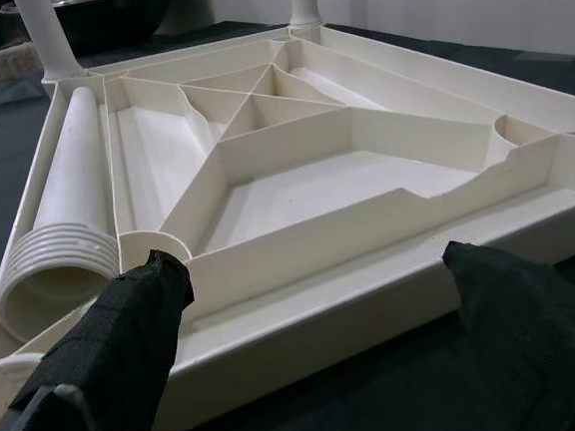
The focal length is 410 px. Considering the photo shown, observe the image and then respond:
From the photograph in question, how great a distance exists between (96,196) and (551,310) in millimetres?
229

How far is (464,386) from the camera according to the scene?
0.463 feet

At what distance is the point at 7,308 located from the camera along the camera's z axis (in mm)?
148

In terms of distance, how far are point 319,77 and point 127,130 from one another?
0.213m

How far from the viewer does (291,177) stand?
0.274 meters

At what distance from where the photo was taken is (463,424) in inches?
5.15

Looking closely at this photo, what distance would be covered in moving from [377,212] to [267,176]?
115 mm

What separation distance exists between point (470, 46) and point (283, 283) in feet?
1.645

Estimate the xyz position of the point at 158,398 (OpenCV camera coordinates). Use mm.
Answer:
(-26, 37, 81)

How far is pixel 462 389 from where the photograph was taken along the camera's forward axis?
140 mm

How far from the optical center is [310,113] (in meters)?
0.311

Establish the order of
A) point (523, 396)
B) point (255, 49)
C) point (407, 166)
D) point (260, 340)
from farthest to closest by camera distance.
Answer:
1. point (255, 49)
2. point (407, 166)
3. point (260, 340)
4. point (523, 396)

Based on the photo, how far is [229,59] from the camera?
49.7 centimetres

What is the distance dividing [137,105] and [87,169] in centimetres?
19.7

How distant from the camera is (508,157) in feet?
0.649

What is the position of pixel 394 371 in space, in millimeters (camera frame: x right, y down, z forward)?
(40, 58, 148)

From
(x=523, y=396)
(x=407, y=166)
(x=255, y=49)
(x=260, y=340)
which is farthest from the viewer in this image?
(x=255, y=49)

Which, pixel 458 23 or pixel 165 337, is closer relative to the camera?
pixel 165 337

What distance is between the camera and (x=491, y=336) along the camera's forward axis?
3.21 inches

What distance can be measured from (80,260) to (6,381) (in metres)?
0.051

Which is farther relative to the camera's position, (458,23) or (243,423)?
(458,23)

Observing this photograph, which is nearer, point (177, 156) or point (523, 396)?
point (523, 396)

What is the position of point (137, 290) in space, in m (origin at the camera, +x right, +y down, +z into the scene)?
(-0.029, 0.014, 0.078)
